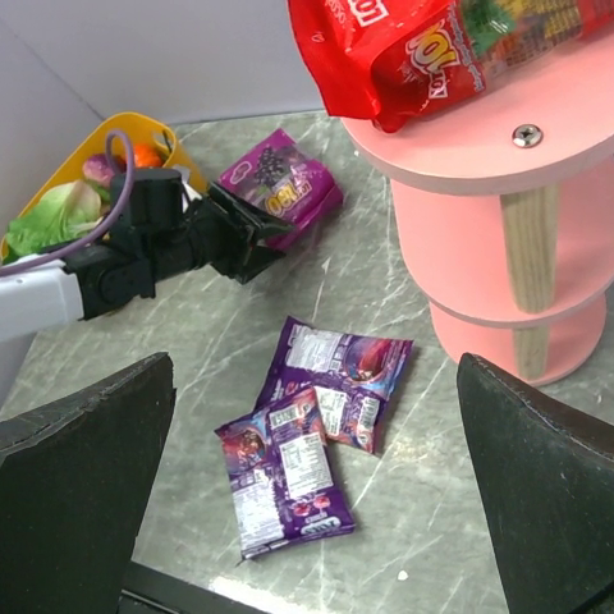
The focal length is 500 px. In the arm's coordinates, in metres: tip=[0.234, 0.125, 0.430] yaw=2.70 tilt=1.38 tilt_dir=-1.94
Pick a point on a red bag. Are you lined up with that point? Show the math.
Red bag: pixel (389, 63)
Spot straight below the gripper: (484, 510)
Offset right in the picture ≈ 0.026 m, after correcting for the viewing angle (in raw pixels, the point is left of the landing spot)
Offset up in the picture ≈ 0.149 m
Picture right, in the arm's axes = (cos(yaw), sin(yaw)) = (cos(2.70), sin(2.70)) = (-0.904, 0.427)
Picture up, in the arm's axes = (-sin(yaw), cos(yaw)) = (-0.427, -0.904)
Move = offset right * picture right + offset up * picture up = 0.026 * (-0.904, 0.427) + 0.149 * (-0.427, -0.904) = (-0.087, -0.124) m
New position = tip + move = (0.234, 0.125) + (-0.087, -0.124) = (0.147, 0.001) m
Length of the move = sqrt((-0.087)^2 + (-0.124)^2) = 0.151 m
Lined up (within 0.02 m)? 0.151 >= 0.02, so no
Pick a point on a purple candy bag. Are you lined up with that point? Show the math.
Purple candy bag: pixel (289, 502)
Spot straight below the gripper: (484, 510)
Offset right in the picture ≈ -0.197 m
Offset up in the picture ≈ 0.013 m
Picture right, in the arm's axes = (cos(yaw), sin(yaw)) = (cos(2.70), sin(2.70)) = (-0.904, 0.427)
Picture up, in the arm's axes = (-sin(yaw), cos(yaw)) = (-0.427, -0.904)
Move = offset right * picture right + offset up * picture up = -0.197 * (-0.904, 0.427) + 0.013 * (-0.427, -0.904) = (0.173, -0.096) m
New position = tip + move = (0.234, 0.125) + (0.173, -0.096) = (0.407, 0.029) m
Length of the move = sqrt(0.173^2 + (-0.096)^2) = 0.198 m
Lined up (within 0.02 m)? 0.198 >= 0.02, so no
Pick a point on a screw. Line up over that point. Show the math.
Screw: pixel (528, 134)
Spot straight below the gripper: (484, 510)
Offset right in the picture ≈ 0.079 m
Offset up in the picture ≈ 0.125 m
Picture right, in the arm's axes = (cos(yaw), sin(yaw)) = (cos(2.70), sin(2.70)) = (-0.904, 0.427)
Picture up, in the arm's axes = (-sin(yaw), cos(yaw)) = (-0.427, -0.904)
Move = offset right * picture right + offset up * picture up = 0.079 * (-0.904, 0.427) + 0.125 * (-0.427, -0.904) = (-0.125, -0.079) m
New position = tip + move = (0.234, 0.125) + (-0.125, -0.079) = (0.109, 0.046) m
Length of the move = sqrt((-0.125)^2 + (-0.079)^2) = 0.148 m
Lined up before the move (within 0.02 m)? 0.148 >= 0.02, so no
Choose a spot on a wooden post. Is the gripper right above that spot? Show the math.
Wooden post: pixel (528, 211)
Spot straight below the gripper: (484, 510)
Offset right in the picture ≈ 0.075 m
Offset up in the picture ≈ 0.112 m
Picture right, in the arm's axes = (cos(yaw), sin(yaw)) = (cos(2.70), sin(2.70)) = (-0.904, 0.427)
Picture up, in the arm's axes = (-sin(yaw), cos(yaw)) = (-0.427, -0.904)
Move = offset right * picture right + offset up * picture up = 0.075 * (-0.904, 0.427) + 0.112 * (-0.427, -0.904) = (-0.116, -0.069) m
New position = tip + move = (0.234, 0.125) + (-0.116, -0.069) = (0.118, 0.056) m
Length of the move = sqrt((-0.116)^2 + (-0.069)^2) = 0.135 m
Lined up (within 0.02 m)? 0.135 >= 0.02, so no
